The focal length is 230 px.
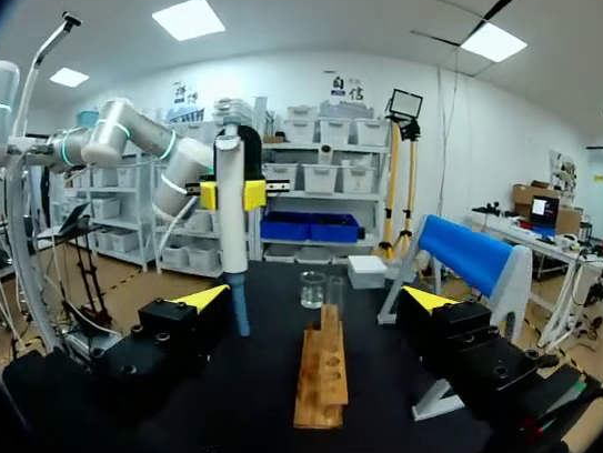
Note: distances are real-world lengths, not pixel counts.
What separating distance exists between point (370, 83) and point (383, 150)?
1.026m

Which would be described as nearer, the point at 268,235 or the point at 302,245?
the point at 268,235

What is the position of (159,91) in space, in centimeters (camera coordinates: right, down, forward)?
(-199.7, -177.7, 238.1)

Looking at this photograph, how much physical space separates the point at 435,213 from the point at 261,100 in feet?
7.381

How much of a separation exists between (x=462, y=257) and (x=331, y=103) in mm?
2436

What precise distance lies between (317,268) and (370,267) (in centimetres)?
22.6

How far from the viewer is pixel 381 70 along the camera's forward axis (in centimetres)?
215.9

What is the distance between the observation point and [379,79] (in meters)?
2.186

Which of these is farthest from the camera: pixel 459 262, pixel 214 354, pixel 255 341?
pixel 255 341

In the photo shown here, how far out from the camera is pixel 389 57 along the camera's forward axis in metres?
2.109

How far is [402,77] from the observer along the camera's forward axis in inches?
84.67

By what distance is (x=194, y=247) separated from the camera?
2.332 metres

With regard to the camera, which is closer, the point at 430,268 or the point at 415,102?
the point at 415,102

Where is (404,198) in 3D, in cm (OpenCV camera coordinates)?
(113.6, -30.1, 239.6)

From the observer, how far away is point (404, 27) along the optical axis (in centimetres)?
146.0

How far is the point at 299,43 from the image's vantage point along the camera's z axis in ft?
6.710

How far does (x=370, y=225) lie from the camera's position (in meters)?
2.524

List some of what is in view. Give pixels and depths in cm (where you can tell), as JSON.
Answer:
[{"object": "rack", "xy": [323, 374], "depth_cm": 26.4}, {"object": "glass beaker", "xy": [312, 289]}, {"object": "held pipette", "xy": [231, 227]}]
